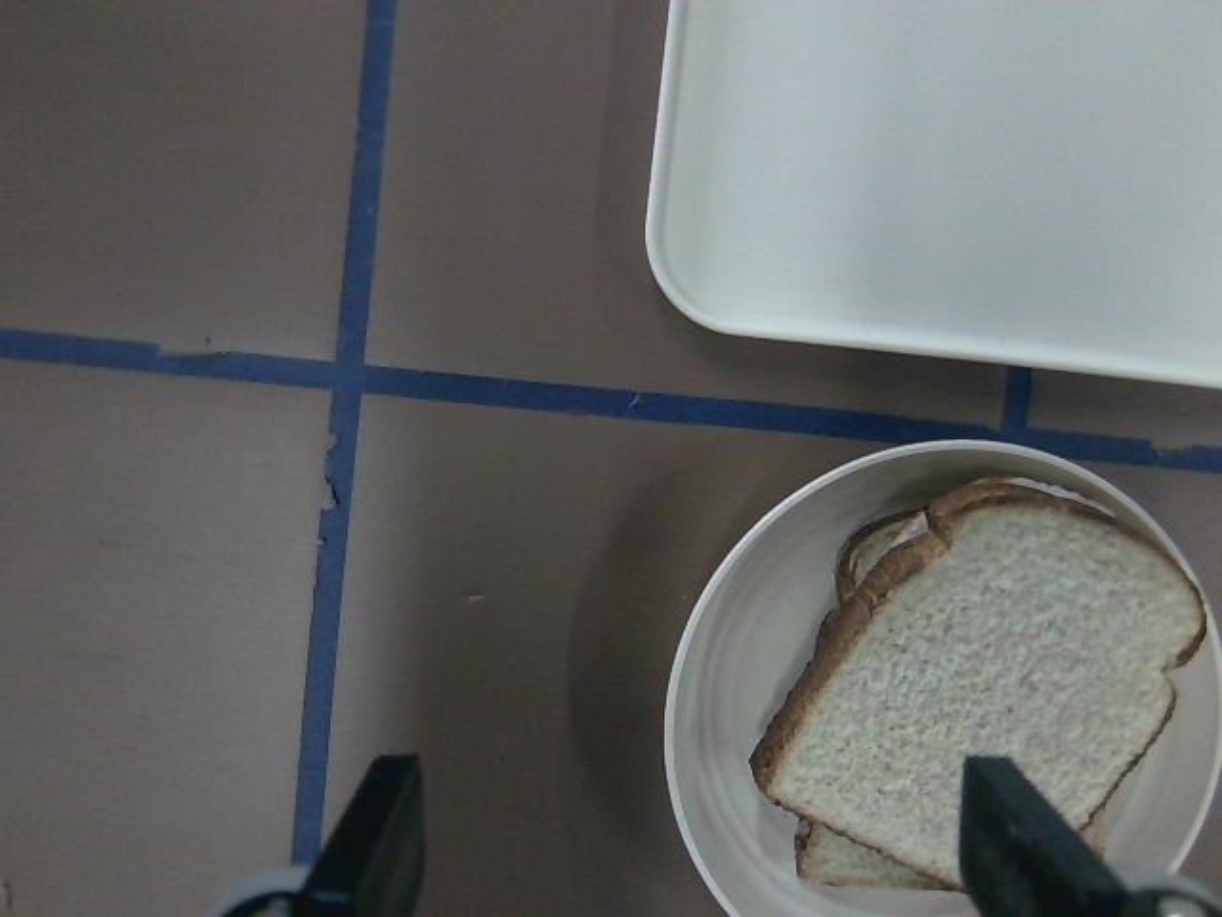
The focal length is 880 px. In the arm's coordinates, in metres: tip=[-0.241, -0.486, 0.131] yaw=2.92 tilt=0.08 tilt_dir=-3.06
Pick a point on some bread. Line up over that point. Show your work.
Bread: at (1020, 631)
Spot straight below the gripper: (624, 603)
Offset right in the picture ≈ 0.113 m
Offset up in the picture ≈ 0.000 m
Picture right, in the arm's axes = (cos(yaw), sin(yaw)) = (cos(2.92), sin(2.92)) = (-0.976, 0.220)
Picture up, in the arm's axes = (-sin(yaw), cos(yaw)) = (-0.220, -0.976)
Move = offset right · picture right + offset up · picture up = 0.113 · (-0.976, 0.220) + 0.000 · (-0.220, -0.976) = (-0.110, 0.025) m
Goal = tip + move = (-0.241, -0.486) + (-0.110, 0.025) = (-0.351, -0.461) m
Distance to move = √((-0.110)² + 0.025²) = 0.113 m
Lined up before the move (within 0.02 m)? 0.113 ≥ 0.02, so no
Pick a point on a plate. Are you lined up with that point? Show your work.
Plate: at (749, 639)
Spot straight below the gripper: (624, 603)
Offset right in the picture ≈ 0.039 m
Offset up in the picture ≈ -0.011 m
Picture right, in the arm's axes = (cos(yaw), sin(yaw)) = (cos(2.92), sin(2.92)) = (-0.976, 0.220)
Picture up, in the arm's axes = (-sin(yaw), cos(yaw)) = (-0.220, -0.976)
Move = offset right · picture right + offset up · picture up = 0.039 · (-0.976, 0.220) + (-0.011) · (-0.220, -0.976) = (-0.036, 0.019) m
Goal = tip + move = (-0.241, -0.486) + (-0.036, 0.019) = (-0.277, -0.467) m
Distance to move = √((-0.036)² + 0.019²) = 0.041 m
Lined up (within 0.02 m)? 0.041 ≥ 0.02, so no
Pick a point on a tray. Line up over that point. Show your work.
Tray: at (974, 180)
Spot straight below the gripper: (624, 603)
Offset right in the picture ≈ 0.116 m
Offset up in the picture ≈ 0.138 m
Picture right, in the arm's axes = (cos(yaw), sin(yaw)) = (cos(2.92), sin(2.92)) = (-0.976, 0.220)
Picture up, in the arm's axes = (-sin(yaw), cos(yaw)) = (-0.220, -0.976)
Move = offset right · picture right + offset up · picture up = 0.116 · (-0.976, 0.220) + 0.138 · (-0.220, -0.976) = (-0.144, -0.109) m
Goal = tip + move = (-0.241, -0.486) + (-0.144, -0.109) = (-0.385, -0.595) m
Distance to move = √((-0.144)² + (-0.109)²) = 0.181 m
Lined up before the move (within 0.02 m)? 0.181 ≥ 0.02, so no
